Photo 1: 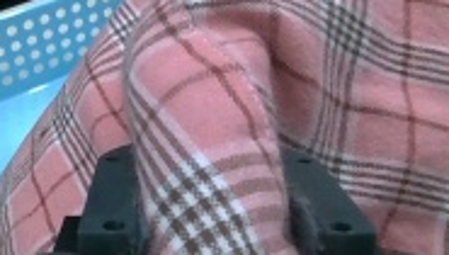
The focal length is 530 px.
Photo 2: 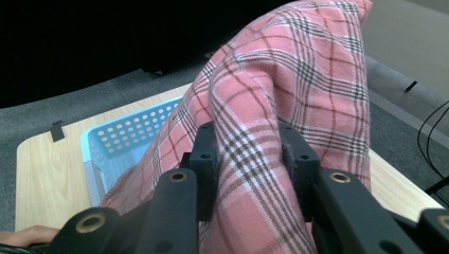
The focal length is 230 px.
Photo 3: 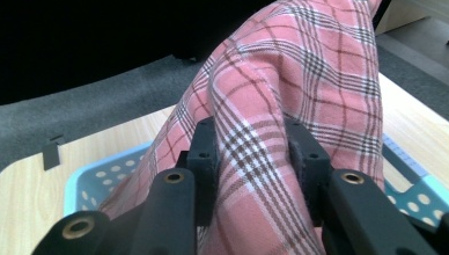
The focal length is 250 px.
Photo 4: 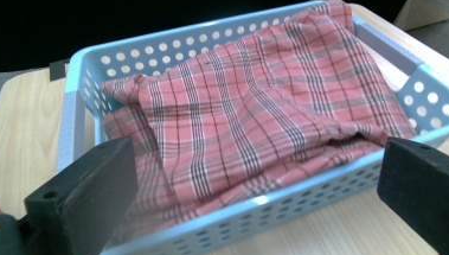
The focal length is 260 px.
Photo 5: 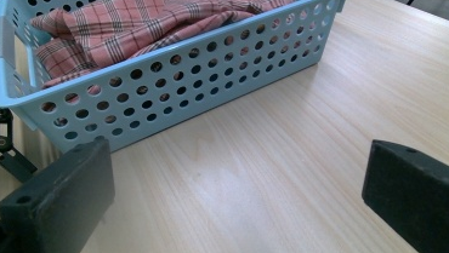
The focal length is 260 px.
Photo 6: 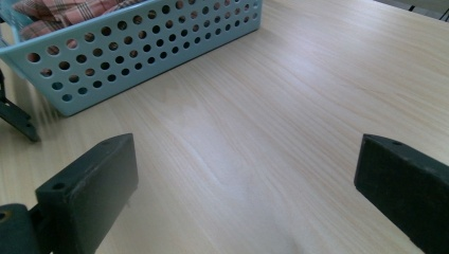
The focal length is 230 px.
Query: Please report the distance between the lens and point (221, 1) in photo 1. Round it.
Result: 4 inches
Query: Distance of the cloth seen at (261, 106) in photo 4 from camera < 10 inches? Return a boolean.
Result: true
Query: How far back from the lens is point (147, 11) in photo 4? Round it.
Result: 49 inches
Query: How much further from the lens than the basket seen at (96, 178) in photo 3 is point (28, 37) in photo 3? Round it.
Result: 30 inches
